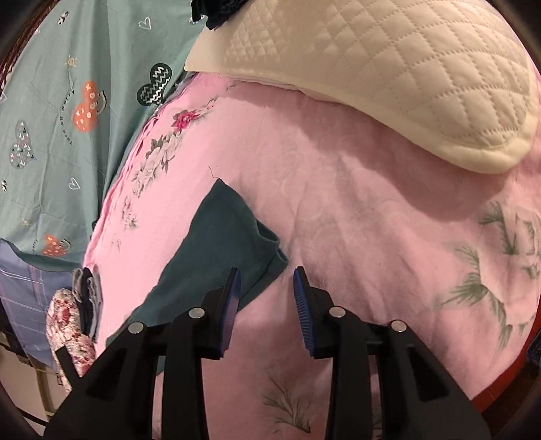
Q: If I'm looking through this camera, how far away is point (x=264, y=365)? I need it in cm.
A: 11.7 centimeters.
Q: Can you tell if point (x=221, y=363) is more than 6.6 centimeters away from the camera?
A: Yes.
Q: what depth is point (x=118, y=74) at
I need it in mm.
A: 368 millimeters.
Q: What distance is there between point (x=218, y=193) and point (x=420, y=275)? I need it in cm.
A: 18.7 centimeters.
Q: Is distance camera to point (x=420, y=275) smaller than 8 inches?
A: Yes.
